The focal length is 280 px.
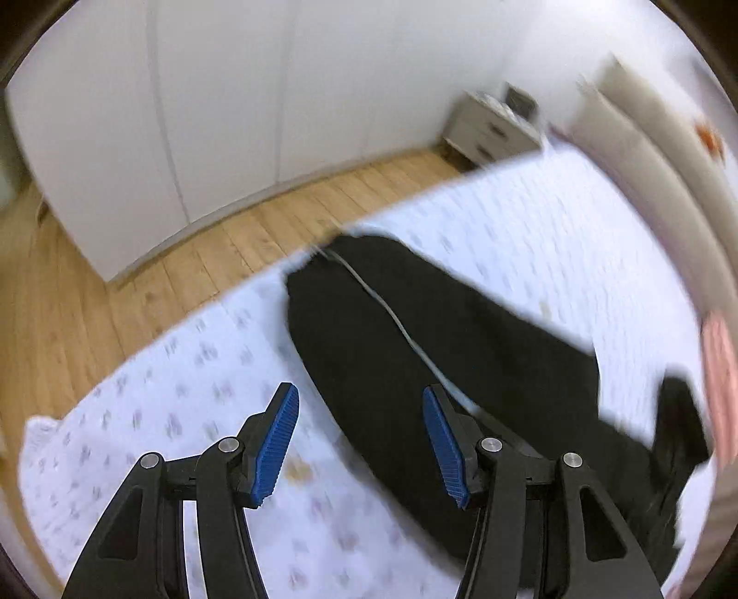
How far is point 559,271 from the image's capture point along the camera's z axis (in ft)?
1.172

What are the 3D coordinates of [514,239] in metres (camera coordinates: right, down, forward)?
(0.223, -0.109, 0.362)

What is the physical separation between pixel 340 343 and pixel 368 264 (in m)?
0.080

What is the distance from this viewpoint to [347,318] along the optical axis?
22.9 cm

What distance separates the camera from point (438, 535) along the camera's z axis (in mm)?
170

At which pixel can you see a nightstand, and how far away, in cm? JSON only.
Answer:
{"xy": [489, 125], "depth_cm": 112.4}

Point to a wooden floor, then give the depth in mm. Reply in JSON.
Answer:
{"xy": [139, 277], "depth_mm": 777}

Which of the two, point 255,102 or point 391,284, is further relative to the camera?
point 255,102

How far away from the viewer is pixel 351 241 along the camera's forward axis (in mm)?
265

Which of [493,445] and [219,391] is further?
[219,391]

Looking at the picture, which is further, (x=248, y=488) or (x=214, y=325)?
(x=214, y=325)

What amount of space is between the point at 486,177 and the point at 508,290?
0.264 m

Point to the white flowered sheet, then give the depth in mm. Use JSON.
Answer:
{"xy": [185, 415], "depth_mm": 190}

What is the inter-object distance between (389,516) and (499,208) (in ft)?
1.436

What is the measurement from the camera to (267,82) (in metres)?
0.552

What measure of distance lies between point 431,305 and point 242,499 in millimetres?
217

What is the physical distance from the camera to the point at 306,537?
0.539 feet

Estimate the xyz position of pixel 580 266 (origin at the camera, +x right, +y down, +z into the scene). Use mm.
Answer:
(381, -83, 383)

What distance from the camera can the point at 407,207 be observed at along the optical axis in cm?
35.0

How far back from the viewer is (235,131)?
0.634 meters
